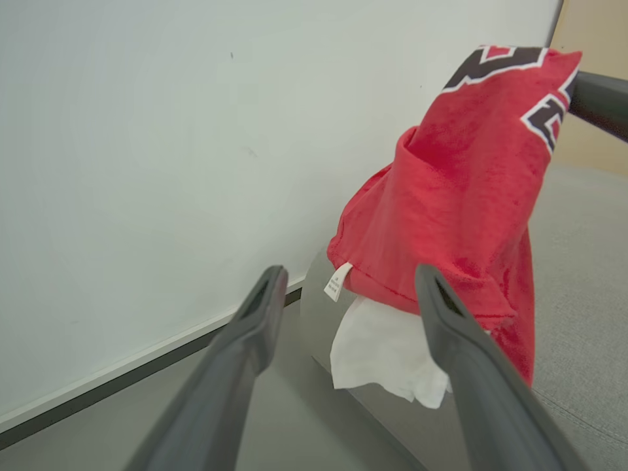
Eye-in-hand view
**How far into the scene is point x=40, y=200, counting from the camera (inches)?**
18.4 in

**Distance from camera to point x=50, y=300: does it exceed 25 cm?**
yep

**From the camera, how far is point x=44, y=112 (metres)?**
0.436 m

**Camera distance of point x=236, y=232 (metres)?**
0.706 m

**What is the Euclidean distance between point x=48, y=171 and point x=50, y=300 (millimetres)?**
207 mm

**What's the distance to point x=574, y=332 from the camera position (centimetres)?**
35.1 cm

